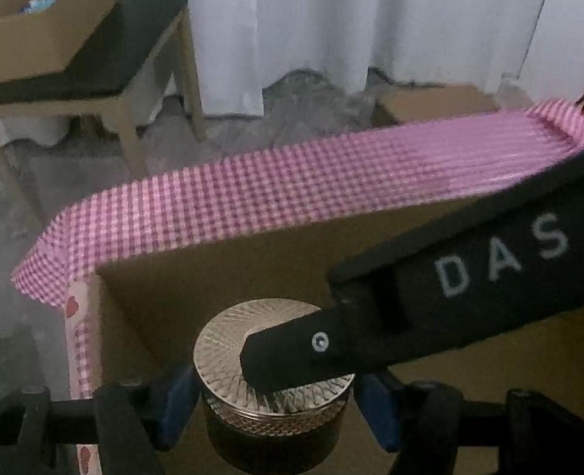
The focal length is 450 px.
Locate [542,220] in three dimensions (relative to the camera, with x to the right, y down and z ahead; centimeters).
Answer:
(4.6, -0.4, 7.3)

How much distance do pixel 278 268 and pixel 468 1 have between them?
4.144 feet

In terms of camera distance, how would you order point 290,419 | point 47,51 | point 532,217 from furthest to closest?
point 47,51 → point 290,419 → point 532,217

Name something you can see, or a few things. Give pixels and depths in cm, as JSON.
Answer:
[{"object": "cardboard box", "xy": [273, 258], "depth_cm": 24.2}, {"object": "jar", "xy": [274, 445], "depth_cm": 13.1}]

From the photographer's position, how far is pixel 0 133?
1.149 metres

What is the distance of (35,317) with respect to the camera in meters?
0.835

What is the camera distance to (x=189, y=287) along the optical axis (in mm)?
238

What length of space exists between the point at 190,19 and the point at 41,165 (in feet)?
1.983

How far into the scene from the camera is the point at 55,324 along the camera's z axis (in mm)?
830

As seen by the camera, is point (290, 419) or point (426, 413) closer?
point (426, 413)

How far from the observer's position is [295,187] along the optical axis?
403 millimetres

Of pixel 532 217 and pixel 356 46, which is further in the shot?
pixel 356 46

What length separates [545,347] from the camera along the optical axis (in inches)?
11.41

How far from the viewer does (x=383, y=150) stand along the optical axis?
436mm

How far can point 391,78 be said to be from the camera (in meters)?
1.355

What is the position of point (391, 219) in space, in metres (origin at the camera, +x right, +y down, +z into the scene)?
(0.055, -0.010, 0.243)

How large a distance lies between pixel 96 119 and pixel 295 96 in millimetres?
598

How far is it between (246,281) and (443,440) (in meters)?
0.182
